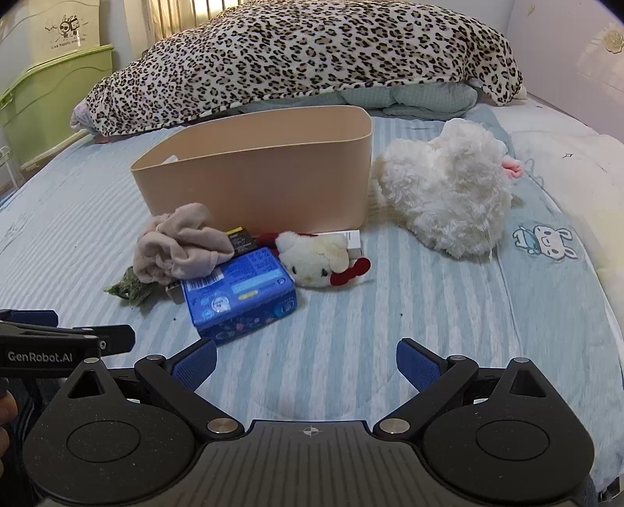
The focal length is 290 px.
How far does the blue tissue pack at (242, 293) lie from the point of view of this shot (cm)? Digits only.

23.9

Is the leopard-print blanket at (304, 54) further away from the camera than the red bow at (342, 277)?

yes

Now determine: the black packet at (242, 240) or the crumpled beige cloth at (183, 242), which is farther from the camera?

black packet

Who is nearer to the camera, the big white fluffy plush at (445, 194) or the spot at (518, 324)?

spot at (518, 324)

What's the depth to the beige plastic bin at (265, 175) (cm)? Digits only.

26.9

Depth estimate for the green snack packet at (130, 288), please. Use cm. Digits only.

26.1

